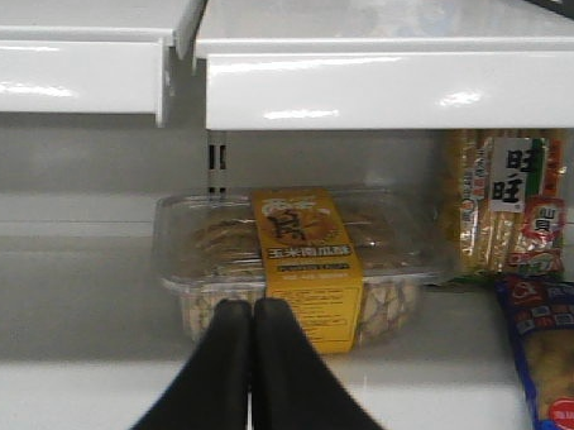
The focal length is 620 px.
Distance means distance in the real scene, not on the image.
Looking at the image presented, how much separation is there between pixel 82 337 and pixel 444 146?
0.377 metres

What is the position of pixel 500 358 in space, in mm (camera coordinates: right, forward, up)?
(173, 529, -117)

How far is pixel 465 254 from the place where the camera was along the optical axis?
0.604 m

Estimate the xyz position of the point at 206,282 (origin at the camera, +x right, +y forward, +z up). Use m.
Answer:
(-0.059, 0.461, -0.050)

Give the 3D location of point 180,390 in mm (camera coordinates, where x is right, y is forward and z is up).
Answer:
(-14, 84, -23)

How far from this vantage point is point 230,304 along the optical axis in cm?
11.4

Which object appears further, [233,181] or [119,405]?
[233,181]

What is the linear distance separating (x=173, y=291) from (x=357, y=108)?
0.271m

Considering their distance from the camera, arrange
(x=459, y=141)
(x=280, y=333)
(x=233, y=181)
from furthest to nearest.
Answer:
(x=233, y=181), (x=459, y=141), (x=280, y=333)

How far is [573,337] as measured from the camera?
0.500 meters

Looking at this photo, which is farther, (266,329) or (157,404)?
(266,329)

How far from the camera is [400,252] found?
1.653 ft

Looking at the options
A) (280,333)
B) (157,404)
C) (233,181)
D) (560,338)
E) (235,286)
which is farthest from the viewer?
(233,181)

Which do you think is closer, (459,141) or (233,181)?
(459,141)

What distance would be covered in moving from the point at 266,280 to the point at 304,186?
0.220 metres

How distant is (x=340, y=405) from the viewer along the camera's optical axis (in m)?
0.082

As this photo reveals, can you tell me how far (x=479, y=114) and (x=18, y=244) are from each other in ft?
1.835

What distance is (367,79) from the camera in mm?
234

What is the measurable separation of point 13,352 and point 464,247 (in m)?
0.411

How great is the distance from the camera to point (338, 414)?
0.079 m

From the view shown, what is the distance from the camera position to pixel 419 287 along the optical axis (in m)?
0.503

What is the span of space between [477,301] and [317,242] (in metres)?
0.191

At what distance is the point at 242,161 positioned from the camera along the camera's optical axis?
0.648 m
